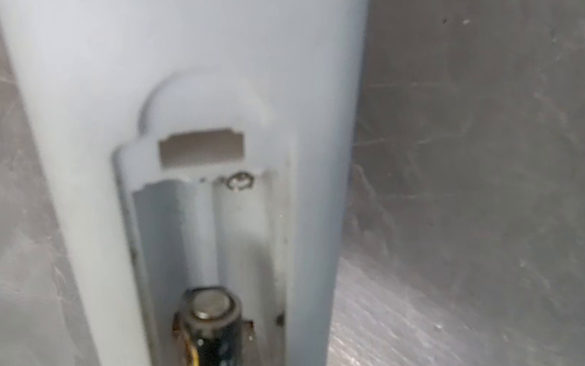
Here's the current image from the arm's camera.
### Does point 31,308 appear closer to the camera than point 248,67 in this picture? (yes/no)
no

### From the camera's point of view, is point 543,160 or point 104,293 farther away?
Point 543,160, it's more distant.

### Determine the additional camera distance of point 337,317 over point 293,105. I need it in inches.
My estimate is 3.8 in.

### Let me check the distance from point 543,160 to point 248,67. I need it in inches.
That's roughly 4.5 in.

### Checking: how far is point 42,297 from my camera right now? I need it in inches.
Somewhere near 7.0 in.

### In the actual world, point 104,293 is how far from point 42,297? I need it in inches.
~4.7 in

